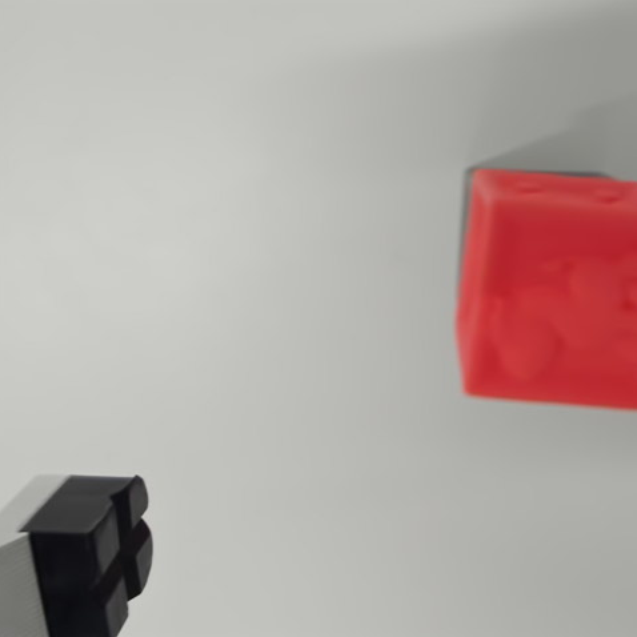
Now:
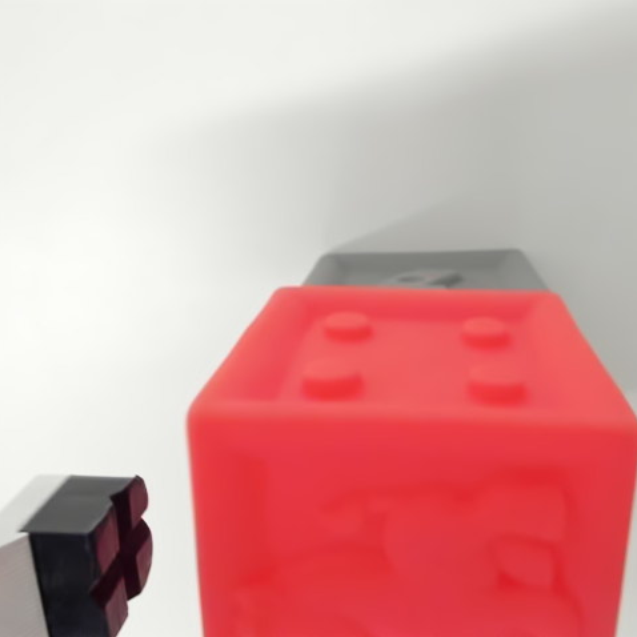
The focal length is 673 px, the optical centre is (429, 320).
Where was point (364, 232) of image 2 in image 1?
[497, 154]
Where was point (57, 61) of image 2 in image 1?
[306, 22]
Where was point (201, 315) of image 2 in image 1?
[379, 206]
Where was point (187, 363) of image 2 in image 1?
[364, 239]
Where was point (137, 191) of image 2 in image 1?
[348, 115]
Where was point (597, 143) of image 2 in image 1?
out of view
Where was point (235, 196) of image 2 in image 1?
[413, 123]
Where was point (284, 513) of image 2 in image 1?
[529, 256]
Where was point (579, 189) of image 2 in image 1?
out of view
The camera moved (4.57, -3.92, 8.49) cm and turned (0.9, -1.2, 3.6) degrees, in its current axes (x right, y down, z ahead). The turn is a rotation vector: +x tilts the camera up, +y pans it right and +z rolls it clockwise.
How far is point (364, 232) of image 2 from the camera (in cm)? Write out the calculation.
Same point in image 1: (497, 154)
Lens distortion: small
Corrected for the turn = (497, 154) rotated by (-0.9, 1.2, -3.6) degrees = (501, 160)
Shift in x = 501 - 364 = 137 px
Pixels from centre = 501 - 429 = 72 px
Depth = (focal length * move right - pixels from centre * move ahead) / shift = (673 * 4.57 - 72 * 8.49) / 137 = (3075.61 - 611.28) / 137 = 2464.33 / 137 = 18.0 cm
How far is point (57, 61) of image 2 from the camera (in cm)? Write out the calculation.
Same point in image 1: (306, 22)
Lens distortion: small
Corrected for the turn = (306, 22) rotated by (-0.9, 1.2, -3.6) degrees = (303, 43)
Shift in x = 303 - 57 = 246 px
Pixels from centre = 303 - 429 = -126 px
Depth = (focal length * move right - pixels from centre * move ahead) / shift = (673 * 4.57 - (-126) * 8.49) / 246 = (3075.61 - (-1069.74)) / 246 = 4145.35 / 246 = 16.9 cm
